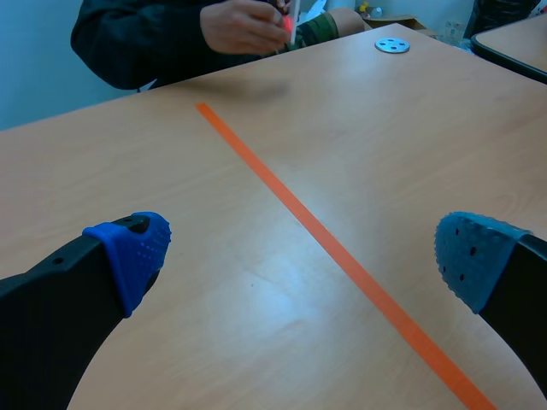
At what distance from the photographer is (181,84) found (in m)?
0.586

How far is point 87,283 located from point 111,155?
43.8cm

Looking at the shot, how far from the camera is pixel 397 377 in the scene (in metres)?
0.284

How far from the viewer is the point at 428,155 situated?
0.465 m

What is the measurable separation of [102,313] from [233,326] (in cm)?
24.0

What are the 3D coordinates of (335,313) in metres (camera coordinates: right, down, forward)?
(0.056, 0.098, 0.320)

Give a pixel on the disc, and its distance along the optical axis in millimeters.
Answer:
(392, 44), 696 millimeters

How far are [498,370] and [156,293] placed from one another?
31.9 centimetres

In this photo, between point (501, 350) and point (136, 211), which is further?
point (136, 211)

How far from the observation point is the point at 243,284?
1.117 feet

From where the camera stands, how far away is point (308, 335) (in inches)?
12.09

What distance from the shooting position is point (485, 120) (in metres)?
0.516

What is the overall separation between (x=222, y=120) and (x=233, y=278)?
0.905 ft

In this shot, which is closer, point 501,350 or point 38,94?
point 501,350

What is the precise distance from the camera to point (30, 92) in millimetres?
927

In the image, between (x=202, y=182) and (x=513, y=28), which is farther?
(x=513, y=28)

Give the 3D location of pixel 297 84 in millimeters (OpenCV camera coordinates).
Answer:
(37, -220, 581)

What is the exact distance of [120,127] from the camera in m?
0.509
